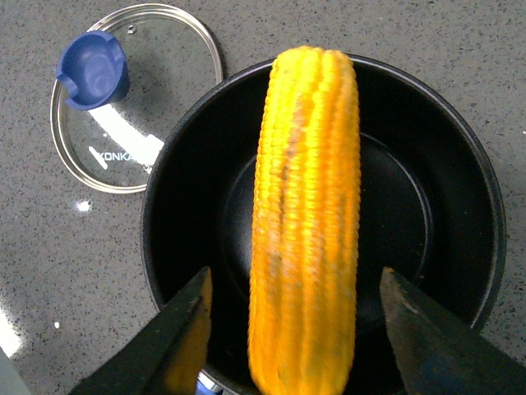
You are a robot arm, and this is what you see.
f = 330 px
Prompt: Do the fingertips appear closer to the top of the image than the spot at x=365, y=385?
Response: Yep.

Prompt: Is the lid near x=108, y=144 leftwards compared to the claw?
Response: yep

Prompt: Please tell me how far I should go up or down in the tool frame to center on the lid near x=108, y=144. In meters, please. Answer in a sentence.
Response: It's 0.031 m down in the gripper's frame.

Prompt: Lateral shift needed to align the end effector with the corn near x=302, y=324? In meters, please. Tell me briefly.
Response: Just about 0.006 m right.

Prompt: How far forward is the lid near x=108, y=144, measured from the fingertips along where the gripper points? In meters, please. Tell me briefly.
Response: Close to 0.199 m.

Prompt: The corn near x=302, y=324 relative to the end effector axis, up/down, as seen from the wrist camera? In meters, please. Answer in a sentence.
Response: Nudge it 0.029 m down.

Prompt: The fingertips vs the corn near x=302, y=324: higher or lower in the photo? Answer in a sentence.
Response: The fingertips are higher in the photo.

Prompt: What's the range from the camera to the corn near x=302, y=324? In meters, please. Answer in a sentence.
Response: It's about 0.120 m away.

